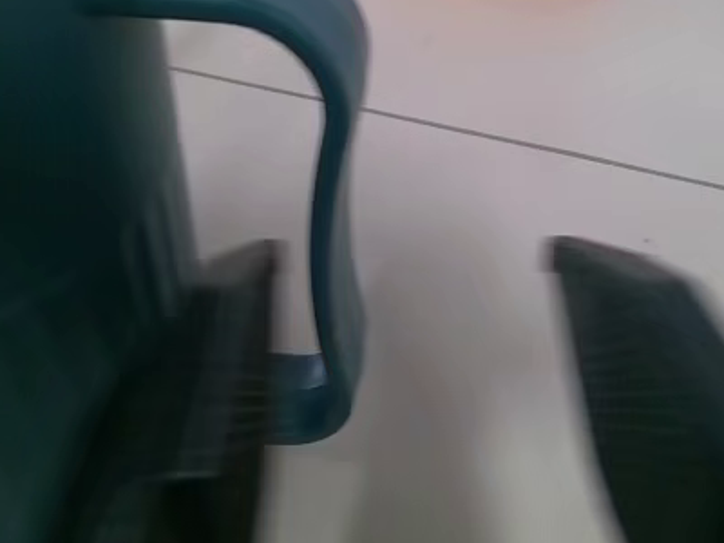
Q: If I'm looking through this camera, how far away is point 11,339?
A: 83 mm
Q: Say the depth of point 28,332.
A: 84 mm
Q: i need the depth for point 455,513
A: 123 mm
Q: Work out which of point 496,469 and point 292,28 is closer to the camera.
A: point 292,28
